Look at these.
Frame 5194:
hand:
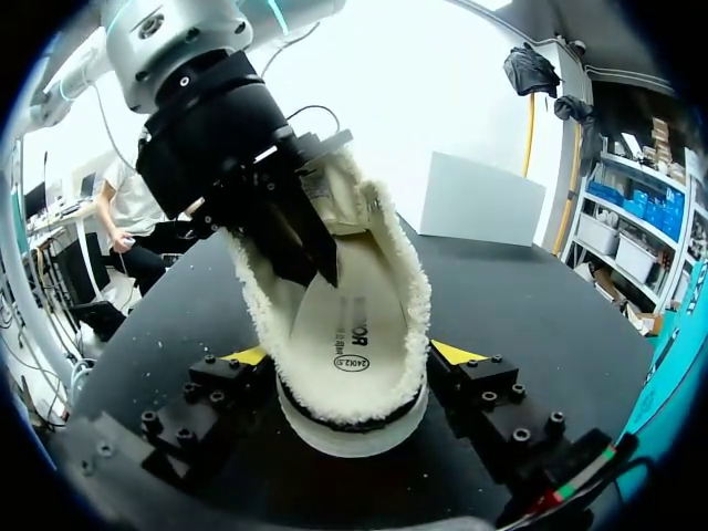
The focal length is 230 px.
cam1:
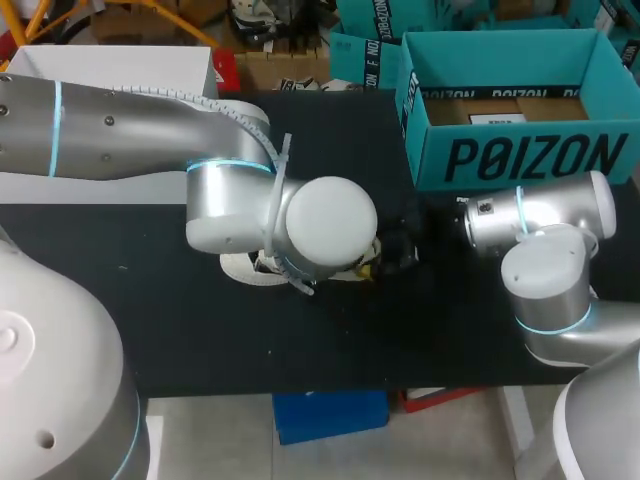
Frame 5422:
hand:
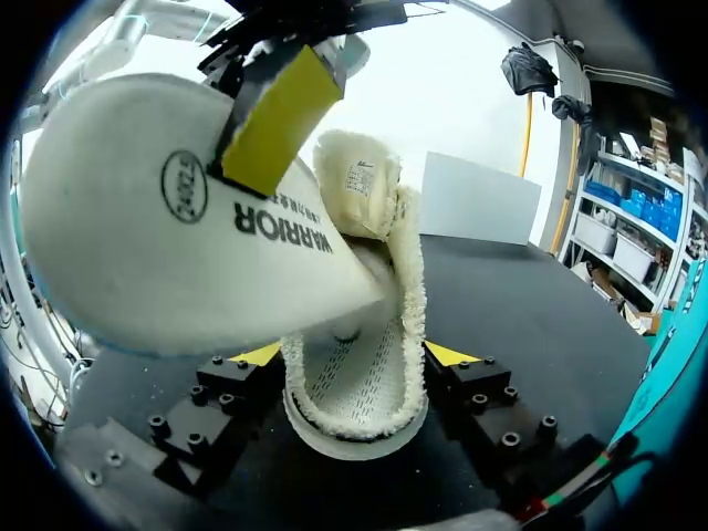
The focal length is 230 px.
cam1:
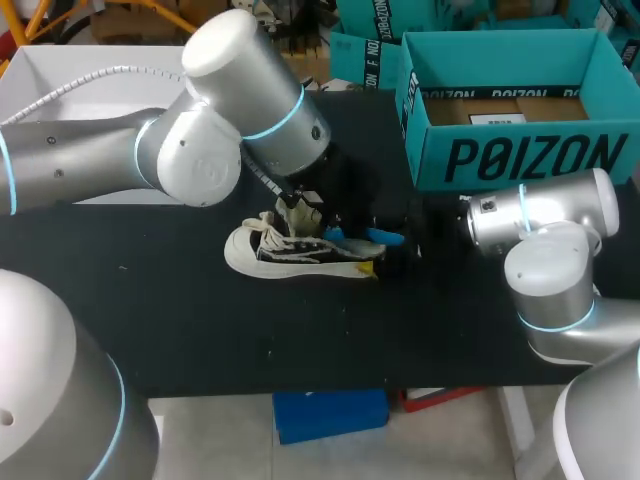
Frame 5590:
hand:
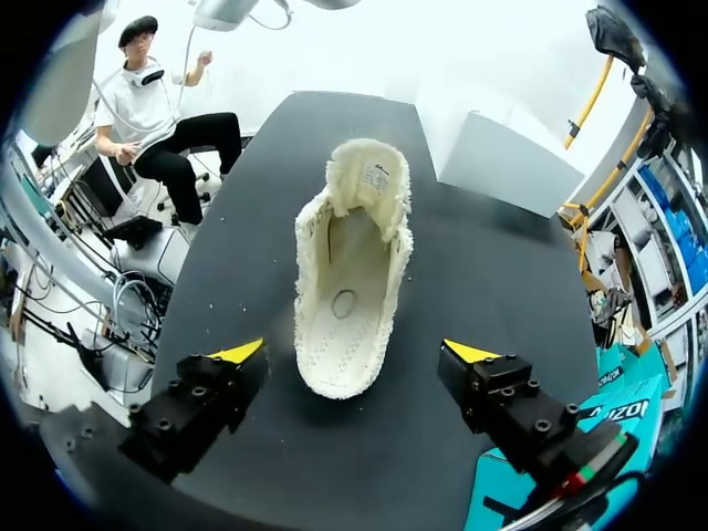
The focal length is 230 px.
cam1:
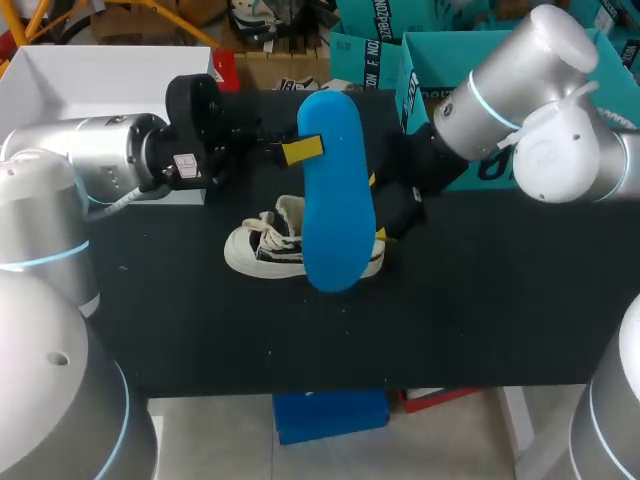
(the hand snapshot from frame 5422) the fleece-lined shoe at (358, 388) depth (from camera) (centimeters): 10
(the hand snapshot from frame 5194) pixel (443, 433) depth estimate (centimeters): 9
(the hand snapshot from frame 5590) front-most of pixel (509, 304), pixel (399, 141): pixel (509, 304)
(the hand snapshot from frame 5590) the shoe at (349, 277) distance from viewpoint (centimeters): 23
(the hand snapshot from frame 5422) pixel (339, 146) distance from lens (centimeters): 15
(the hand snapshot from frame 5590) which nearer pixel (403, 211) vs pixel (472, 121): pixel (403, 211)
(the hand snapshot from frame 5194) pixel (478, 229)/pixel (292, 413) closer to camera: pixel (292, 413)
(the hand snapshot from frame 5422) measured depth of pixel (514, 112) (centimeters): 120
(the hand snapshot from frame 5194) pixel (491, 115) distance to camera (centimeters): 120
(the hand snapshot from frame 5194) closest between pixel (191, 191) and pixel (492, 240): pixel (191, 191)
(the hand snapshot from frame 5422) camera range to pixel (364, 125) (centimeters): 128
